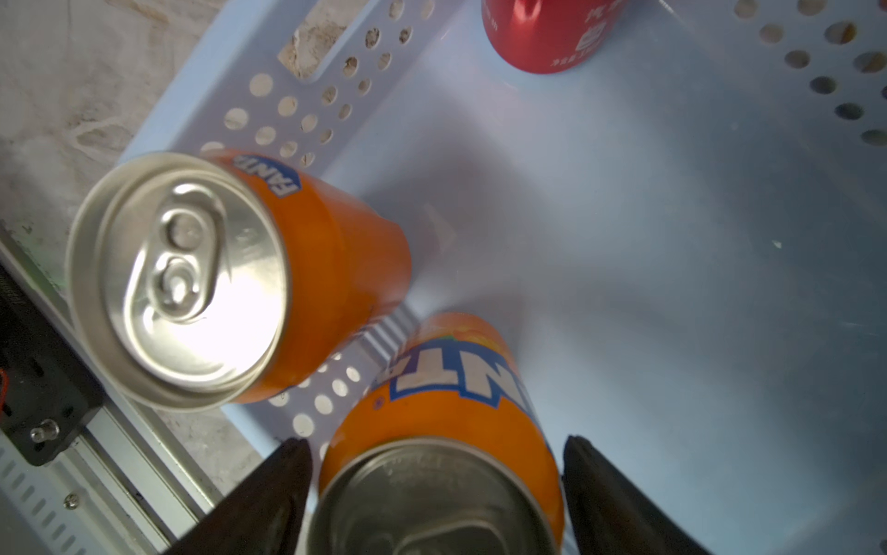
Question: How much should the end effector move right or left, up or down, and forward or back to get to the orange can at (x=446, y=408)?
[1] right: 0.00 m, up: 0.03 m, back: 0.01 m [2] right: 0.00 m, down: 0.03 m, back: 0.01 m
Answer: 1

